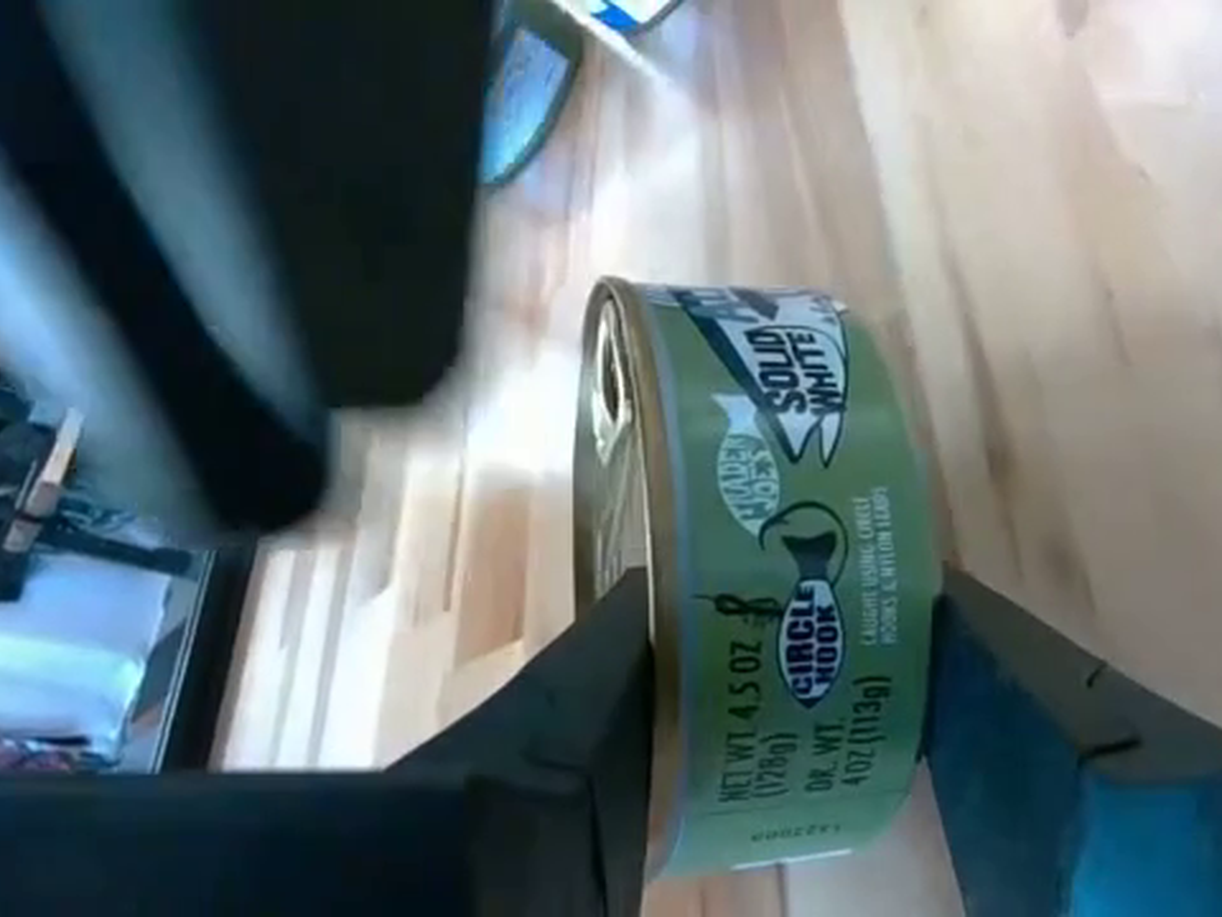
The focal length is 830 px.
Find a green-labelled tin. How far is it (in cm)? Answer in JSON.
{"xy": [770, 574], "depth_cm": 8.6}
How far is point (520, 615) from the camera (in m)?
0.22
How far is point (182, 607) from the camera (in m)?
0.42
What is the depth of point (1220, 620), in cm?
10.0
